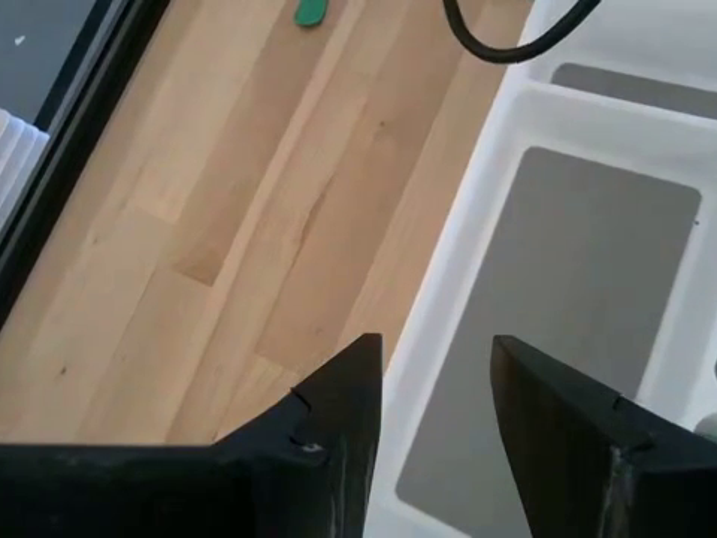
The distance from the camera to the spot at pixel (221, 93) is 35.0 centimeters.
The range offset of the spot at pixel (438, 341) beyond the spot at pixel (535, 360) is 16.9 centimeters.
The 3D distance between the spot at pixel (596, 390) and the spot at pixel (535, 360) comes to 1.5 centimeters.
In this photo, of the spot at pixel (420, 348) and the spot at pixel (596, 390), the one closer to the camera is the spot at pixel (596, 390).
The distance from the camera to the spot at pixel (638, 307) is 23.9 centimeters.
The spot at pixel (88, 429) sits 31.7 centimeters from the camera.
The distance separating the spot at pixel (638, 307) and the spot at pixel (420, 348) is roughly 11.4 centimeters.
